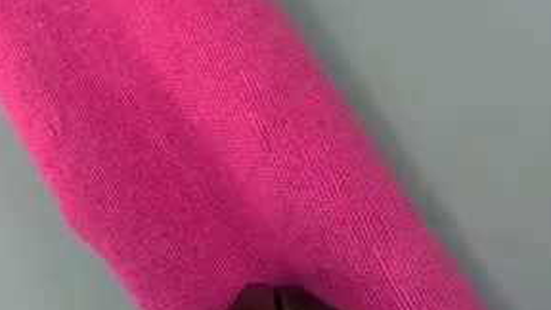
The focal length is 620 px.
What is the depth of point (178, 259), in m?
0.115
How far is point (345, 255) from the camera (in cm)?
10.5
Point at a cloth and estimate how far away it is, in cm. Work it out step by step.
Pixel: (226, 188)
Edge pixels: (82, 236), (323, 72)
Apparent size = √((323 − 82)² + (236 − 72)²) = 292 px
True size ≈ 5.5 cm
Distance from the camera = focal length × true size ÷ apparent size = 620 × 5.5 ÷ 292 = 11.7 cm
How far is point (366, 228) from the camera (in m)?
0.105
